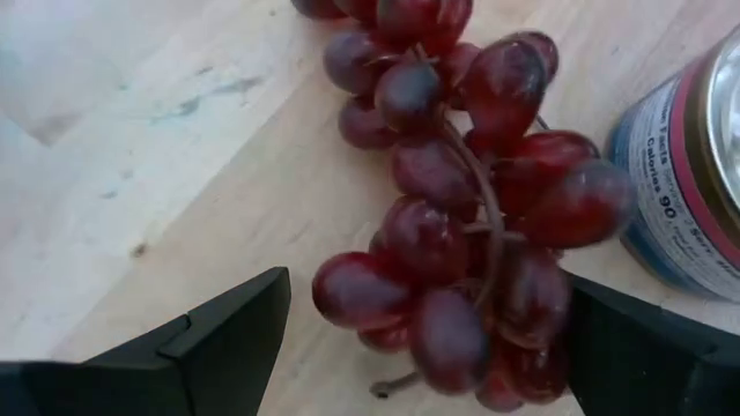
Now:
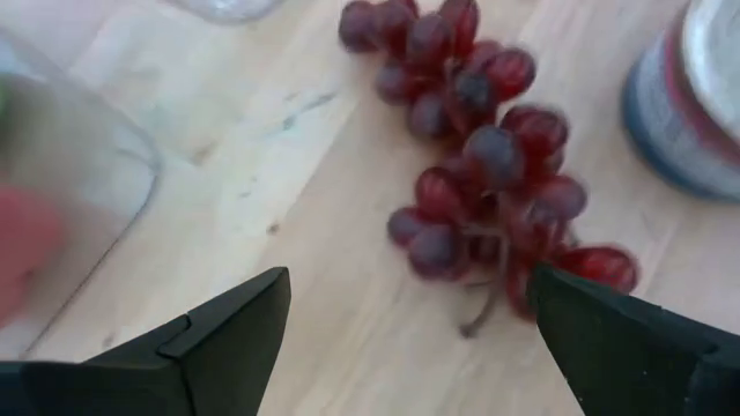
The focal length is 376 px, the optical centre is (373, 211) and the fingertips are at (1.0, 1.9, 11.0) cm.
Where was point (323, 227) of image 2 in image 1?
[212, 255]
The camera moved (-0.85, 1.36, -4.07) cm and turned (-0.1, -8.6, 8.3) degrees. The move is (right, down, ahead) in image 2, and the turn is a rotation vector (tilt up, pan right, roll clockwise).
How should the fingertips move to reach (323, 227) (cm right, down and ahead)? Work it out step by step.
In image 1: (212, 255)
Lens distortion: small
With the camera's turn undone = (212, 255) rotated by (0.1, 8.6, -8.3) degrees = (282, 270)
Parallax in y = 270 - 227 = 43 px
Pixels from centre = 270 - 211 = 59 px
Depth = (focal length × move down - pixels from centre × move ahead) / parallax = (376 × 1.36 - 59 × (-4.07)) / 43 = (511.36 - (-240.13)) / 43 = 751.49 / 43 = 17.5 cm
Right of the camera = (x - centre x) × depth / focal length = (323 - 373) × 17.5 / 376 = -2.3 cm
Down from the camera = (y - centre y) × depth / focal length = (227 - 211) × 17.5 / 376 = 0.7 cm
From the fingertips = (right, down, depth) - fingertips = (-2.3, 0.7, 17.5) - (1.0, 1.9, 11.0) = (-3.3, -1.2, 6.5) cm
Would the fingertips close on that exact spot? no
